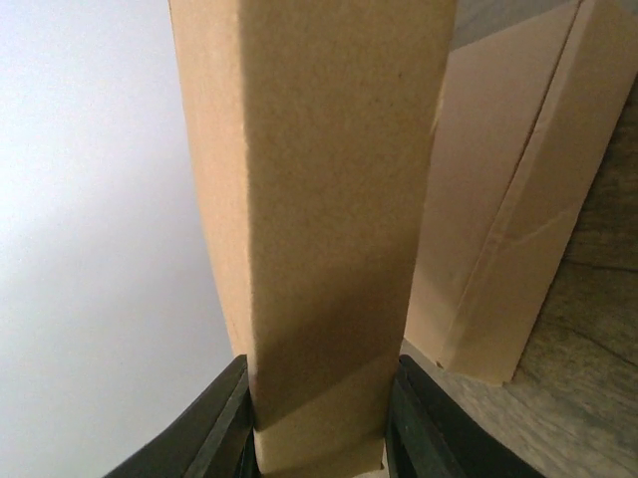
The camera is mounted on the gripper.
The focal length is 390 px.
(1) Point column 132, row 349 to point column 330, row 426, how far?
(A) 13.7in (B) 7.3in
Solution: (A) 13.7in
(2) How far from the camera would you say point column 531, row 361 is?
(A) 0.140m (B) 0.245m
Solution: (A) 0.140m
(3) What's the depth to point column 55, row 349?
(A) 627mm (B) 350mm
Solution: (B) 350mm
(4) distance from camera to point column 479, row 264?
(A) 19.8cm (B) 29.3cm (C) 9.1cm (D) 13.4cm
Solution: (D) 13.4cm
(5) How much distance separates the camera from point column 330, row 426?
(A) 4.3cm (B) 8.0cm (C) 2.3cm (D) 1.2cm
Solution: (B) 8.0cm
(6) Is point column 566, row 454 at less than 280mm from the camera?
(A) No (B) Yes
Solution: (B) Yes
